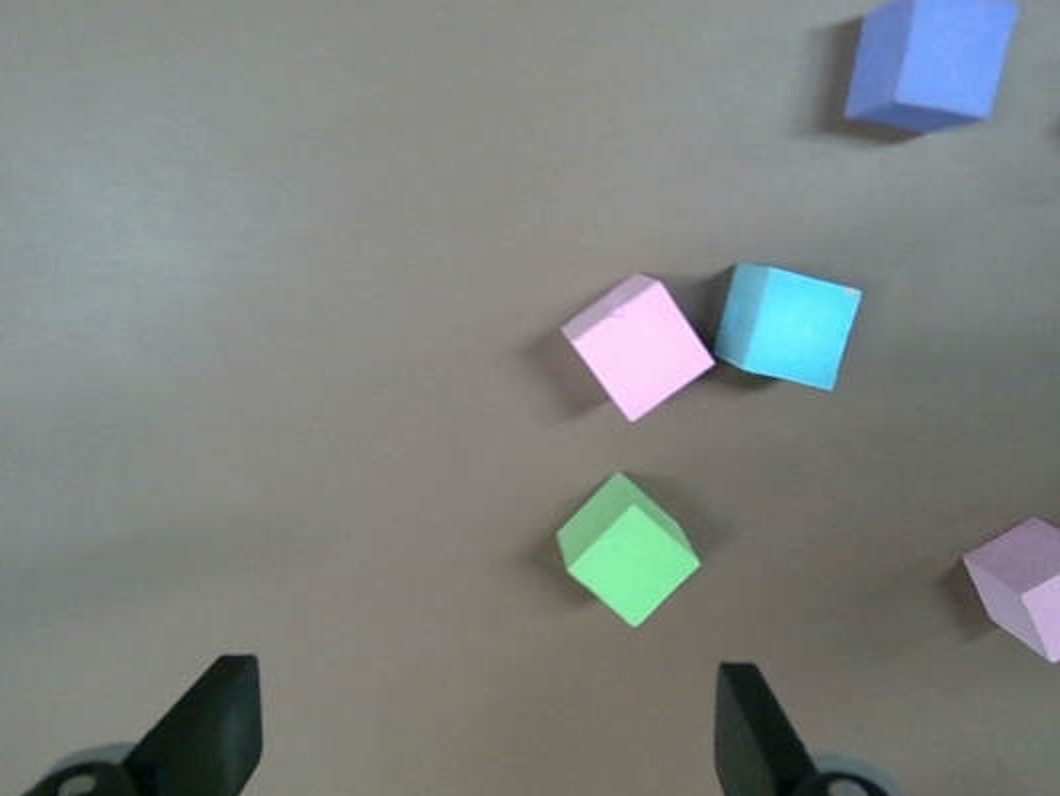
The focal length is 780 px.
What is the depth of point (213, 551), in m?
0.52
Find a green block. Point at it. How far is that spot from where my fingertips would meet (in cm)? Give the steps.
Where the fingertips would meet: pixel (489, 701), depth ≈ 16.4 cm
Green block: pixel (627, 549), depth ≈ 47.2 cm
Ahead = object depth - fingertip depth = 47.2 - 16.4 = 30.8 cm
Right of the fingertips ≈ 6.4 cm
Down from the fingertips ≈ 2.3 cm
Total distance = √(ahead² + right² + down²) = √(30.8² + 6.4² + 2.3²) = 31.5 cm
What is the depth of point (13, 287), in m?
0.47
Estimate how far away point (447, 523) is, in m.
0.53
